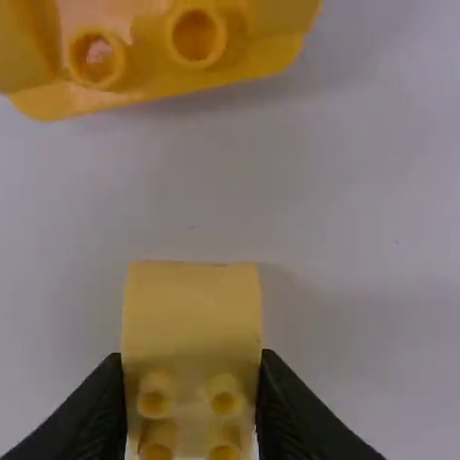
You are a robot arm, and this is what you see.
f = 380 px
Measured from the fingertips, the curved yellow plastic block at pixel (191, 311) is 2 cm away.
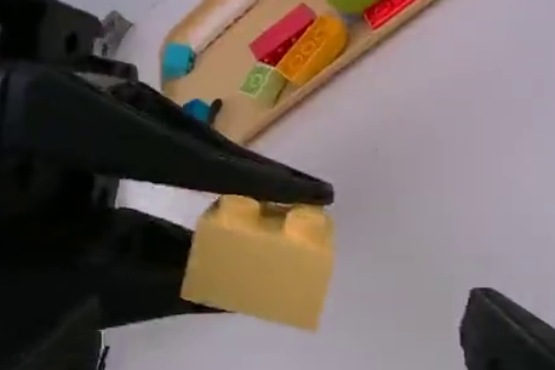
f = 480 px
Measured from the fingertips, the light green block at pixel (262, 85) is 34 cm away.
